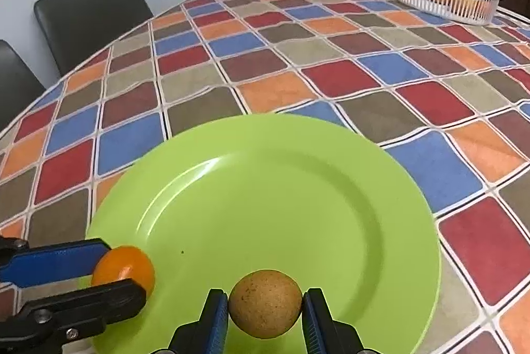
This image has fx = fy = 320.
Query: Determine whether the small brownish fruit at (x=264, y=302) is narrower than 14 millimeters.
Result: No.
Query: Checking: how far is the orange tomato at (x=124, y=262) from the small brownish fruit at (x=264, y=302)? (Unit: mm)
Result: 71 millimeters.
Query: Which is further off, the white basket or the orange tomato at (x=124, y=262)?
Result: The white basket.
